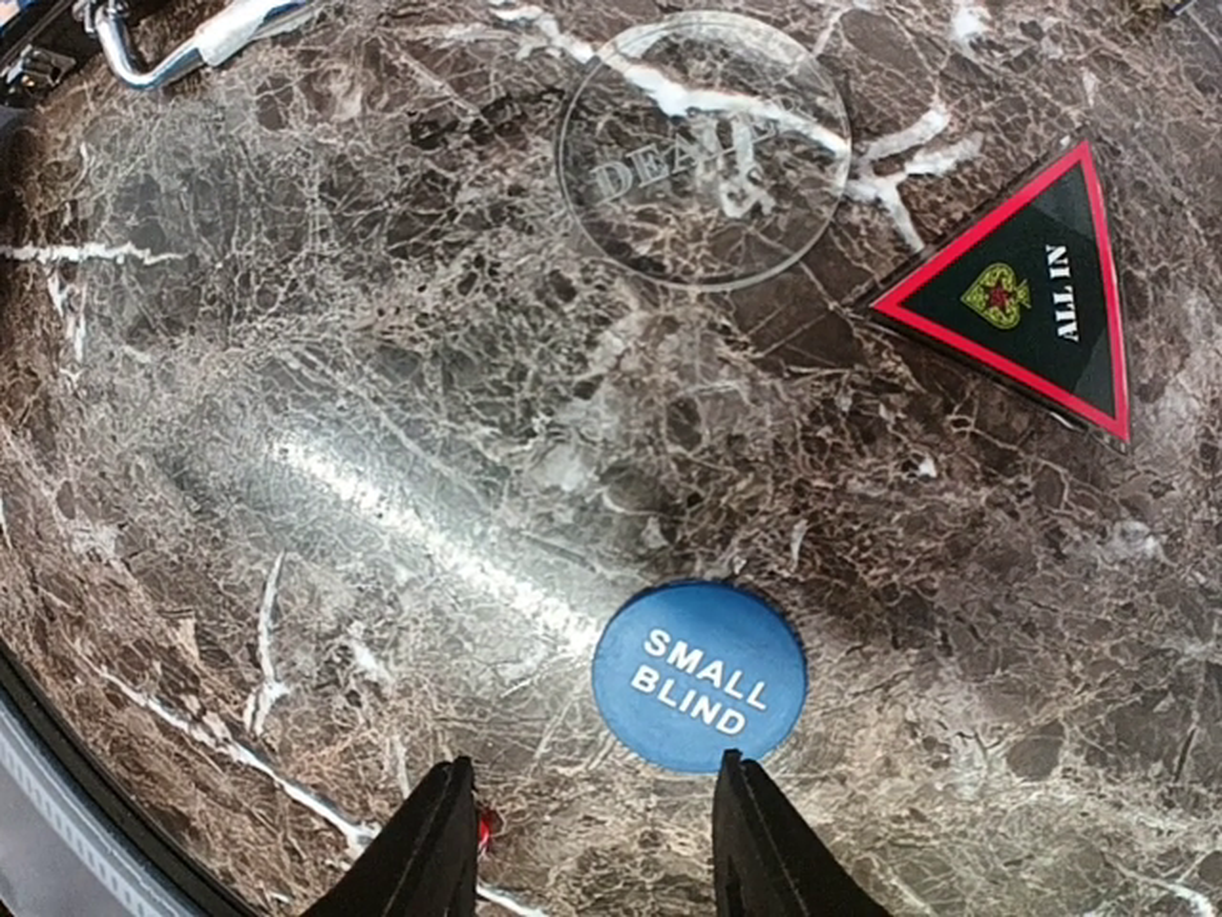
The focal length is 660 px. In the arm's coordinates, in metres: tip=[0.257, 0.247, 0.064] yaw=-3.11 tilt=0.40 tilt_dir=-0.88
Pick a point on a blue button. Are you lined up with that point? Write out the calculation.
Blue button: at (697, 660)
Where the gripper would land: (652, 664)
Error right in the picture ≈ 0.010 m
Error up in the picture ≈ 0.002 m
Picture right, in the arm's axes = (cos(yaw), sin(yaw)) = (cos(-3.11), sin(-3.11)) = (-1.000, -0.032)
Picture up, in the arm's axes = (-sin(yaw), cos(yaw)) = (0.032, -1.000)
Move = error right × picture right + error up × picture up = 0.010 × (-1.000, -0.032) + 0.002 × (0.032, -1.000) = (-0.010, -0.002) m
Goal = tip + move = (0.257, 0.247) + (-0.010, -0.002) = (0.247, 0.245) m
Distance to move = √((-0.010)² + (-0.002)²) = 0.010 m
Lined up (within 0.02 m)? 0.010 < 0.02, so yes
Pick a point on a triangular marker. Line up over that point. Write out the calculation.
Triangular marker: at (1020, 295)
Where the gripper would land: (652, 664)
Error right in the picture ≈ 0.073 m
Error up in the picture ≈ 0.080 m
Picture right, in the arm's axes = (cos(yaw), sin(yaw)) = (cos(-3.11), sin(-3.11)) = (-1.000, -0.032)
Picture up, in the arm's axes = (-sin(yaw), cos(yaw)) = (0.032, -1.000)
Move = error right × picture right + error up × picture up = 0.073 × (-1.000, -0.032) + 0.080 × (0.032, -1.000) = (-0.070, -0.082) m
Goal = tip + move = (0.257, 0.247) + (-0.070, -0.082) = (0.187, 0.165) m
Distance to move = √((-0.070)² + (-0.082)²) = 0.108 m
Lined up before the move (within 0.02 m)? 0.108 ≥ 0.02, so no
